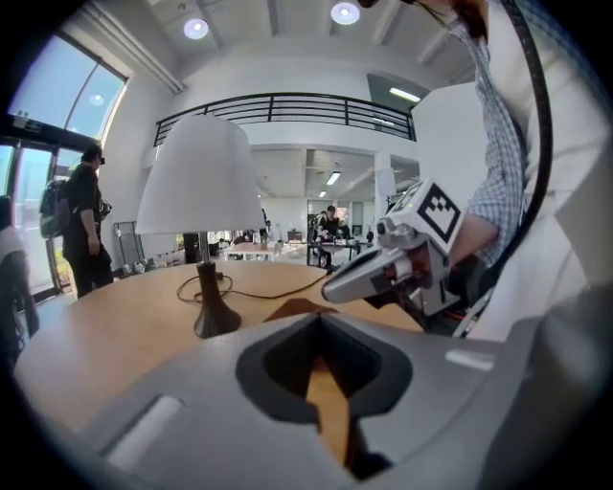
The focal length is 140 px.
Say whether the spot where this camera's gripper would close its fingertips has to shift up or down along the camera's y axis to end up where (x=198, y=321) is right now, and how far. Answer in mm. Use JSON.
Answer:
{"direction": "down", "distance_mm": 86}

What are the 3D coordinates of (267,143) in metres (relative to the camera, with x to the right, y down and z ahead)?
(-0.742, -1.720, 2.111)

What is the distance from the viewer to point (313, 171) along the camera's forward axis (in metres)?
3.656

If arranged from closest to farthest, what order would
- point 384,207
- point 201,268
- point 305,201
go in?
point 201,268 < point 384,207 < point 305,201

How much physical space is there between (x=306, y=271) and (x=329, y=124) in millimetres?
2707

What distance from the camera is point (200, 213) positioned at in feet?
0.430

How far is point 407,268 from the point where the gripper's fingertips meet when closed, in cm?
9.8

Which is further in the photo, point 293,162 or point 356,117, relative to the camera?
point 293,162

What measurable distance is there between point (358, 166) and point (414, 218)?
12.581 feet

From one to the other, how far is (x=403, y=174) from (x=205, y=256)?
173.84 inches

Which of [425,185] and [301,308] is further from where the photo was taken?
[301,308]

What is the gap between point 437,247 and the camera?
125 mm

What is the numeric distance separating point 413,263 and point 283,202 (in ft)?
15.984

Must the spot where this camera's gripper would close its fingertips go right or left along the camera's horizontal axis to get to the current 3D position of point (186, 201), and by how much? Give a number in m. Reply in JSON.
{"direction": "left", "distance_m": 0.140}

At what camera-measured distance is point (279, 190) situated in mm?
4436

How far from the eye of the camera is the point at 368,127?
7.356ft

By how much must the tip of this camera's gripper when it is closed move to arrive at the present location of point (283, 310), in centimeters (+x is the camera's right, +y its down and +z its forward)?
(-5.6, 6.7, 13.0)

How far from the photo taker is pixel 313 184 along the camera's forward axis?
14.661 feet

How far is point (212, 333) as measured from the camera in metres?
0.190

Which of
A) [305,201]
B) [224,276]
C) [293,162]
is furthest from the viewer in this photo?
[305,201]

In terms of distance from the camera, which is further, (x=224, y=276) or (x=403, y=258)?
(x=224, y=276)

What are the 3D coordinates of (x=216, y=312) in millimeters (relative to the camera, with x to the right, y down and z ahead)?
(-161, 118, 206)

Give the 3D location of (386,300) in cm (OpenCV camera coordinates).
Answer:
(9.1, 7.0, 15.6)

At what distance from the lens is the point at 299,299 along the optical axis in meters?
0.278

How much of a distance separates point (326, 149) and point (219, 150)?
2743 millimetres

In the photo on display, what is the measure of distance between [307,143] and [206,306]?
2659 millimetres

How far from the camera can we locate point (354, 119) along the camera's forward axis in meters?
2.193
